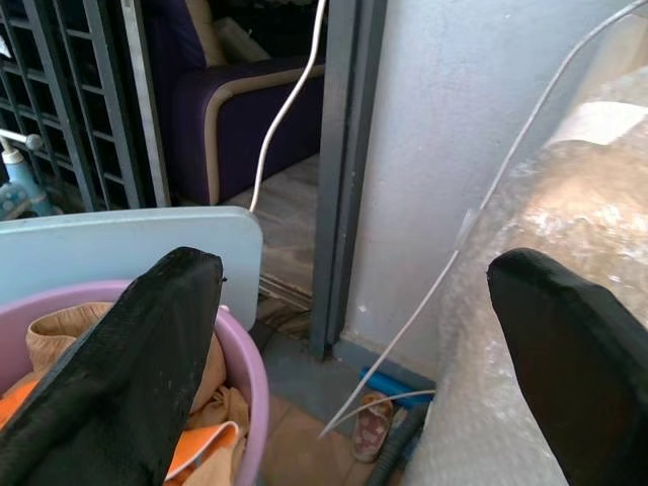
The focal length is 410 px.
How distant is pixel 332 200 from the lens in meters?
0.85

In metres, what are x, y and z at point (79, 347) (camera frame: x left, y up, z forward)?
(0.037, -0.016, 0.061)

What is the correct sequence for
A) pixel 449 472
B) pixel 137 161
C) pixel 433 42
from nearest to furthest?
pixel 449 472
pixel 433 42
pixel 137 161

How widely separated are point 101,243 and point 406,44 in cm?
56.6

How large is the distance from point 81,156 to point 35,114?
0.680 feet

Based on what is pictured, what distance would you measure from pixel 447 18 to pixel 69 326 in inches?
26.39

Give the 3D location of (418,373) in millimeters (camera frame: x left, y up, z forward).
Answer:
(-224, -319, 968)

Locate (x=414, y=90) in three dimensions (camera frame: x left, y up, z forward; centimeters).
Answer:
(-16.1, 26.2, 72.6)

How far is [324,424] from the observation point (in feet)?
3.10

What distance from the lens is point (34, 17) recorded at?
3.404ft

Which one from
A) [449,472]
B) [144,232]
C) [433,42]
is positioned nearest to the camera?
[449,472]

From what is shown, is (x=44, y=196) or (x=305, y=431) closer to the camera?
(x=305, y=431)

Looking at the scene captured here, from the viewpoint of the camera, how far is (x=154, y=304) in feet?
0.23

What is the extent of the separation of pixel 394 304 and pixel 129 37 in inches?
39.21

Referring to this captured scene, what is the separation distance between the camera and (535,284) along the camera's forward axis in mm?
85

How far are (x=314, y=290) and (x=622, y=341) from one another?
94.1 centimetres

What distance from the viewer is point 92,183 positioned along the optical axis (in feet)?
4.32

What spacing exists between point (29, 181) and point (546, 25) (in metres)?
1.37

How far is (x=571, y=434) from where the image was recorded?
7.4 cm

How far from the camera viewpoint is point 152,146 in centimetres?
129.8

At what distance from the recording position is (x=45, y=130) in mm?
1291

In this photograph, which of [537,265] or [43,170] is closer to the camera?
[537,265]

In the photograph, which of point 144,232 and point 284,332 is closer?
point 144,232
